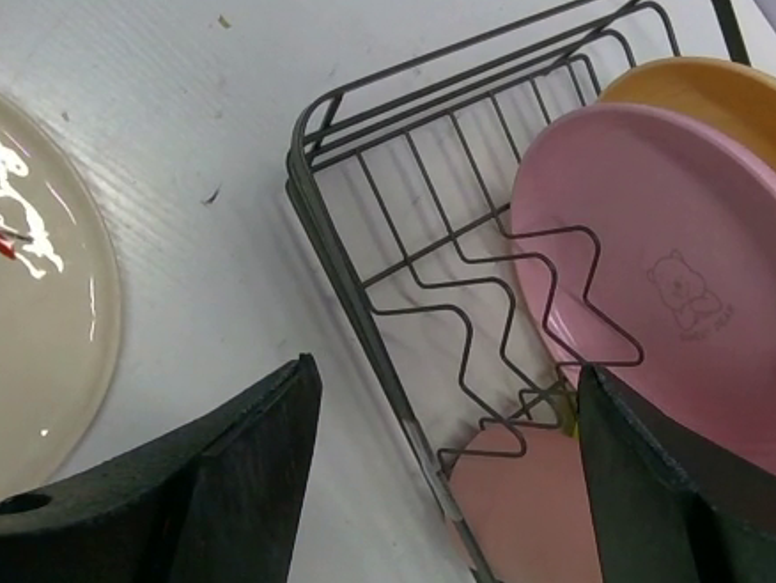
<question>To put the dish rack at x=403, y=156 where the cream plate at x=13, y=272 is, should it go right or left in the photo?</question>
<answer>left</answer>
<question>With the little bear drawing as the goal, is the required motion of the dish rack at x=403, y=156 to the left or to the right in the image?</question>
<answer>right</answer>
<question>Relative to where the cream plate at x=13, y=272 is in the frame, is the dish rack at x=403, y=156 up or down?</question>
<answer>up</answer>
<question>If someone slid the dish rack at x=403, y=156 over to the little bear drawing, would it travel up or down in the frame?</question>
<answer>down</answer>
